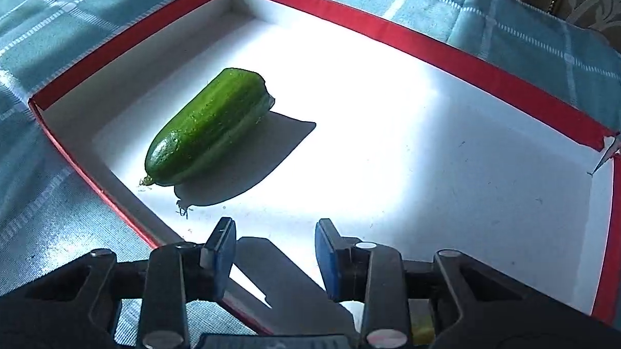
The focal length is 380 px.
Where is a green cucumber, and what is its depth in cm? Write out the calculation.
Pixel: (234, 101)
Endpoints: (181, 109), (224, 155)
Span in the image = sqrt((224 - 181)^2 + (155 - 109)^2) = 63 px
Physical span ≈ 3.2 cm
Depth = focal length * physical span / span in the image = 380 * 3.2 / 63 = 19.3 cm
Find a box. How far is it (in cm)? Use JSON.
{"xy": [391, 134], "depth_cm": 21.1}
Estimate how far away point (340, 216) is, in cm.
18.1
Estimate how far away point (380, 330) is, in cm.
5.9
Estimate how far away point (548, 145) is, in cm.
20.1
